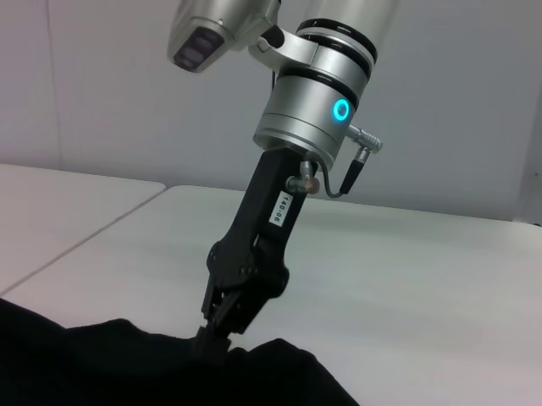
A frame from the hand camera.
1. Depth of pixel (401,242) from the viewer?
~65 centimeters.
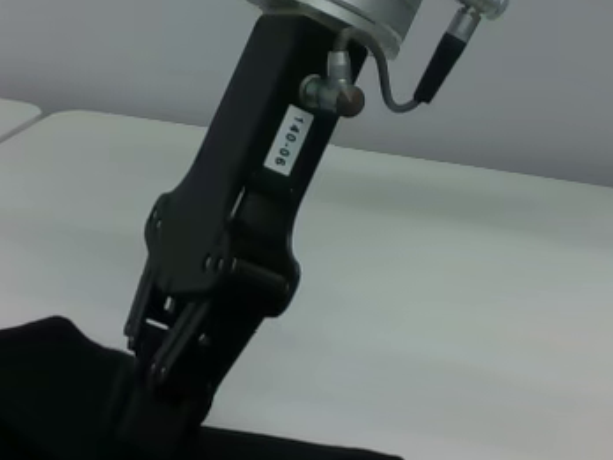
2. Depth of pixel (471,400) from the viewer?
~48 centimeters.
